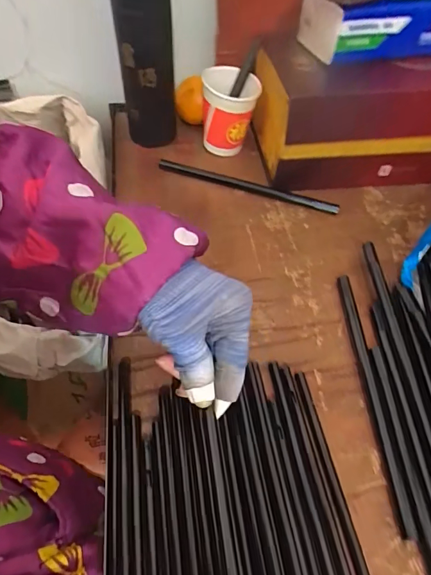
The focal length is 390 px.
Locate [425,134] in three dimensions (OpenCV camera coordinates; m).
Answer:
(0.241, -0.175, 0.442)

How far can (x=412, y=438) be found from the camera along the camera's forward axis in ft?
1.03

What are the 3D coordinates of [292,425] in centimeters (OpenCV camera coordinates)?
(6.3, 11.2, 31.3)

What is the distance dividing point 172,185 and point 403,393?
349 mm

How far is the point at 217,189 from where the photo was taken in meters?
0.48

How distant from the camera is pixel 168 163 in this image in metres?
0.49

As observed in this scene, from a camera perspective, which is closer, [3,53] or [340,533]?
[340,533]

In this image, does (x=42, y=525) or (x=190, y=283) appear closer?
(x=190, y=283)

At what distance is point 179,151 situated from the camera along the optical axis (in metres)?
0.52

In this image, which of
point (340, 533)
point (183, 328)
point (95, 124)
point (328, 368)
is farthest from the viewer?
point (95, 124)

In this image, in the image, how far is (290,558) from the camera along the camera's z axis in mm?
289

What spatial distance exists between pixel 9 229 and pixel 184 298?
0.12 m

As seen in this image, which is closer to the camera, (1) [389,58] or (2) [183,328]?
(2) [183,328]

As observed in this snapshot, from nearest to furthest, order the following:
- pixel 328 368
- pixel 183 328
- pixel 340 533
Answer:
pixel 183 328 < pixel 340 533 < pixel 328 368

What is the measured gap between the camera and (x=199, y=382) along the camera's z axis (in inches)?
9.80

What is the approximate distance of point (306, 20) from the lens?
1.460 ft

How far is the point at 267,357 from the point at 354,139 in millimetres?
261

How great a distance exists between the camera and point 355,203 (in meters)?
0.48

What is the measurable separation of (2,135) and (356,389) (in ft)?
1.10

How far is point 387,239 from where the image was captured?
449 mm

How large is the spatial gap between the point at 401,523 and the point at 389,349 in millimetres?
138

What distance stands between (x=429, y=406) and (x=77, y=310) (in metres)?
0.29

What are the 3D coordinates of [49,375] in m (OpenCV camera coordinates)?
(-0.189, 0.099, 0.437)
